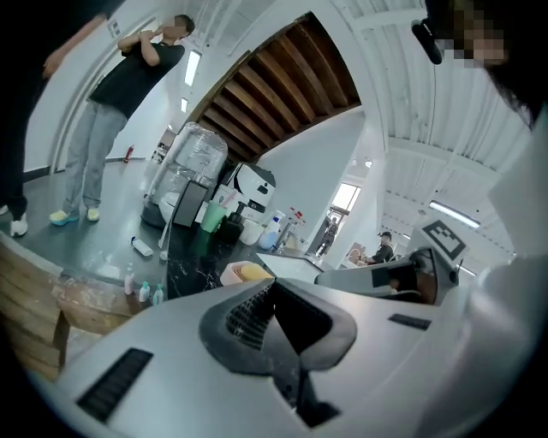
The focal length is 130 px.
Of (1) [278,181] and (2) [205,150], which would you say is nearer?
(2) [205,150]

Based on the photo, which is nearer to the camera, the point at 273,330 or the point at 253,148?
the point at 273,330

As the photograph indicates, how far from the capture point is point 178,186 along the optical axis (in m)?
1.014

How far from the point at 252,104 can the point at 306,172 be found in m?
1.194

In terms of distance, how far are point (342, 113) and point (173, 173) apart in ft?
7.233

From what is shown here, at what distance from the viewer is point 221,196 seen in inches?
44.77

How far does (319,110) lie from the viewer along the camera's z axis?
1.431 metres

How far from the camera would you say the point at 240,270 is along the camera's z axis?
0.789 feet

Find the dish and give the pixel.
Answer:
[232,274]

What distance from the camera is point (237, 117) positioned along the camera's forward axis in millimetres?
1570

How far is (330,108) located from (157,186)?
220.8cm

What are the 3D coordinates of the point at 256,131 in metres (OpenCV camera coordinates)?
(-0.267, -1.368, 1.811)

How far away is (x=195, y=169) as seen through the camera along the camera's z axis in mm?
1067

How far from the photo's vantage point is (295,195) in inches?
60.48

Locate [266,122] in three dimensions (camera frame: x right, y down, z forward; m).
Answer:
(-0.097, -1.393, 1.642)

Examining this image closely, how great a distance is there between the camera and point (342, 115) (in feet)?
4.641

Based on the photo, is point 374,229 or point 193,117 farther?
point 374,229

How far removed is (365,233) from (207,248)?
649.2cm
